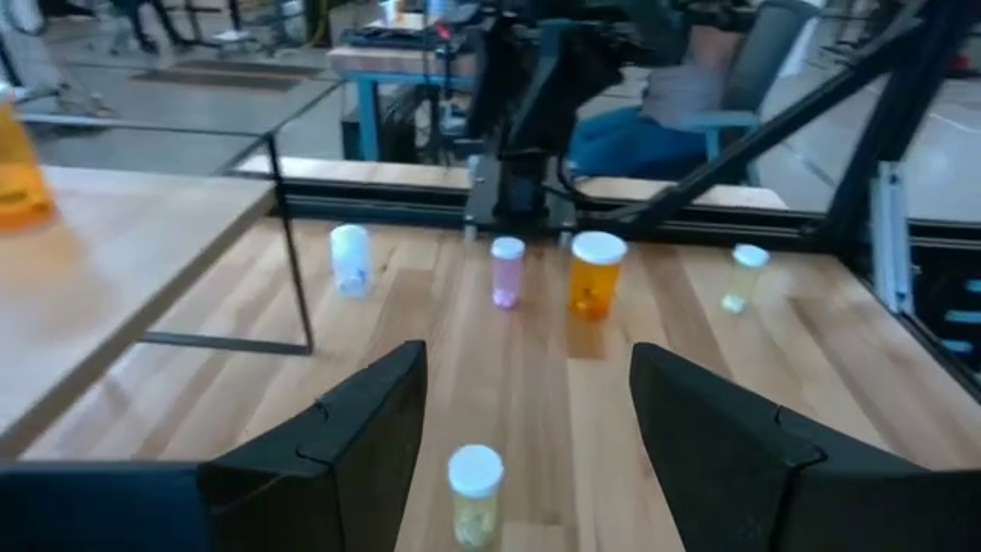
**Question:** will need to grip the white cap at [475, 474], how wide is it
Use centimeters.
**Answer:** 3

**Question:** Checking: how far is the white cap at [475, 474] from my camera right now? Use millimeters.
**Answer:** 246

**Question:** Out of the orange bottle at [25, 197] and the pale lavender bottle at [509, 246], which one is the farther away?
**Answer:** pale lavender bottle

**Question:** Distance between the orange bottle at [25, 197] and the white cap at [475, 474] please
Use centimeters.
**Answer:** 28

